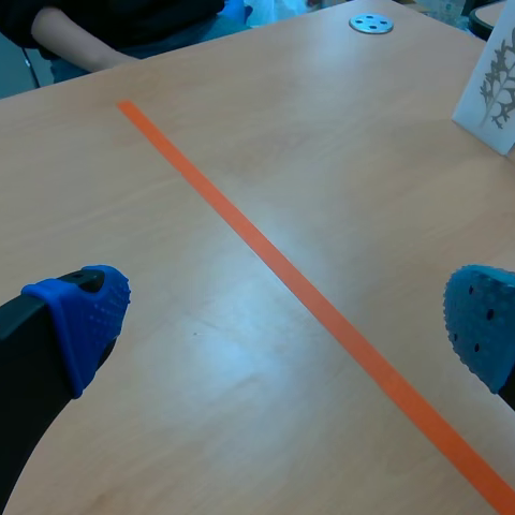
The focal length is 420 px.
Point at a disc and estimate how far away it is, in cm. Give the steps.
Location: (370, 23)
Edges: (349, 24), (393, 24)
Apparent size = 393 - 349 = 44 px
Real size ≈ 7.8 cm
Distance = focal length · real size / apparent size = 420 · 7.8 / 44 = 74.5 cm
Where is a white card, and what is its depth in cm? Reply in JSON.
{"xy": [508, 74], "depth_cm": 47.0}
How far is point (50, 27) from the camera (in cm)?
78.6
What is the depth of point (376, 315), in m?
0.359
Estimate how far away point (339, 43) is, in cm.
68.7
